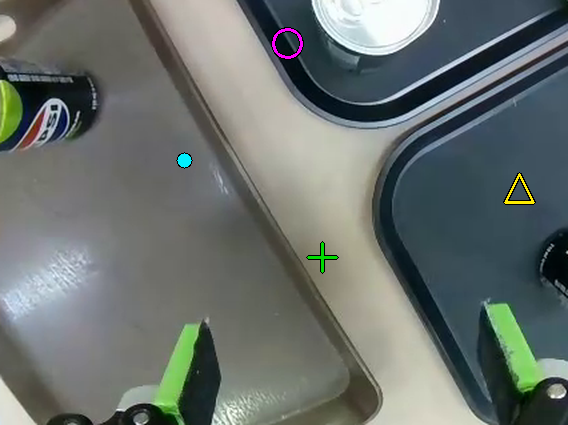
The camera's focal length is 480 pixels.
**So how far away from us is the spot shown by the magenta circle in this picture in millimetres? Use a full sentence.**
The distance from the camera to the spot shown by the magenta circle is 291 millimetres.

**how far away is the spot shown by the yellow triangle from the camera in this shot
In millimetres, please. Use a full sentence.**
Looking through the camera, the spot shown by the yellow triangle is about 300 millimetres away.

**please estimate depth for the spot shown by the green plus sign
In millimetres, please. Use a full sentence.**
Measured from the camera, the spot shown by the green plus sign is 325 millimetres away.

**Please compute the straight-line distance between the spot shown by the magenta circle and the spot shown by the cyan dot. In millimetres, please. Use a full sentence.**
The 3D distance between the spot shown by the magenta circle and the spot shown by the cyan dot comes to 102 millimetres.

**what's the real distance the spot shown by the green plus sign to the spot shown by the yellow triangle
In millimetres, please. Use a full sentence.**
The distance of the spot shown by the green plus sign from the spot shown by the yellow triangle is about 143 millimetres.

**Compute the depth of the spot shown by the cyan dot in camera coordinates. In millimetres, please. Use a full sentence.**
The spot shown by the cyan dot lies at roughly 315 millimetres from the camera.

